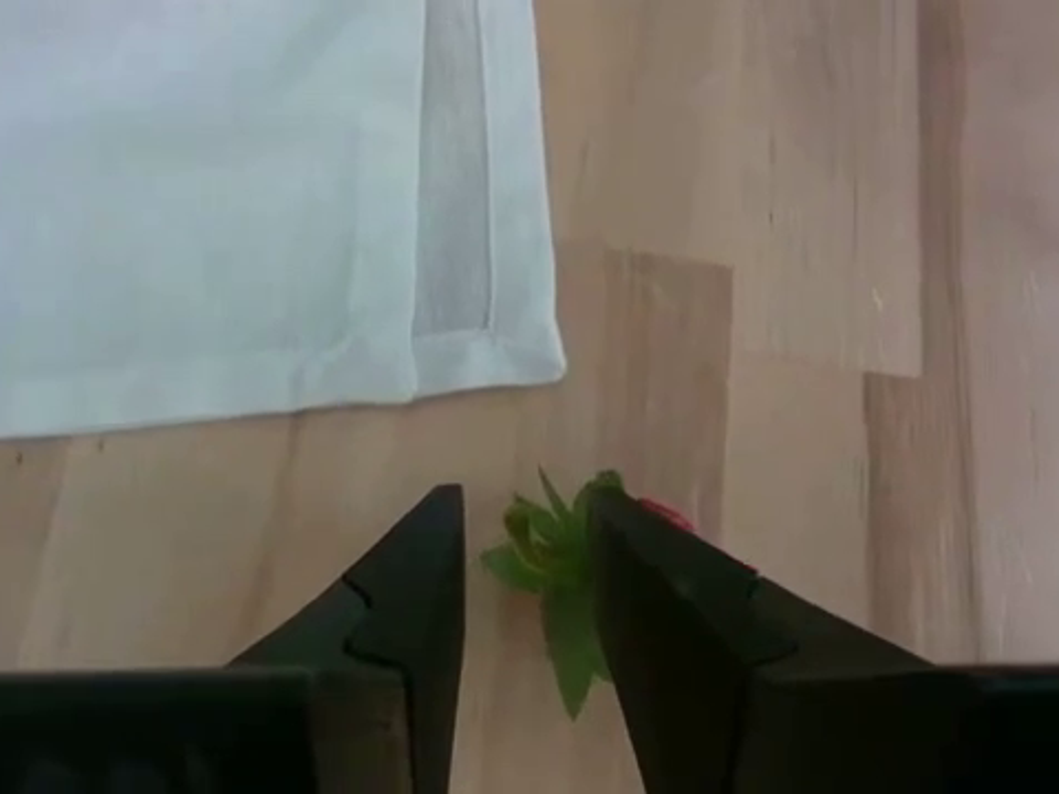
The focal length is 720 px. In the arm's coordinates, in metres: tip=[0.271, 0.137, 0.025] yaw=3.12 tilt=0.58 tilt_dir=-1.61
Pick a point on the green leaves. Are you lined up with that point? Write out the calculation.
Green leaves: pixel (532, 548)
Spot straight below the gripper: (525, 528)
Error right in the image ≈ 0.001 m
Error up in the image ≈ -0.004 m
Image right, in the arm's axes = (cos(yaw), sin(yaw)) = (cos(3.12), sin(3.12)) = (-1.000, 0.022)
Image up, in the arm's axes = (-sin(yaw), cos(yaw)) = (-0.022, -1.000)
Move = error right · image right + error up · image up = 0.001 · (-1.000, 0.022) + (-0.004) · (-0.022, -1.000) = (-0.001, 0.004) m
New position = tip + move = (0.271, 0.137) + (-0.001, 0.004) = (0.270, 0.141) m
Distance to move = √((-0.001)² + 0.004²) = 0.004 m
Lined up (within 0.02 m)? 0.004 < 0.02, so yes
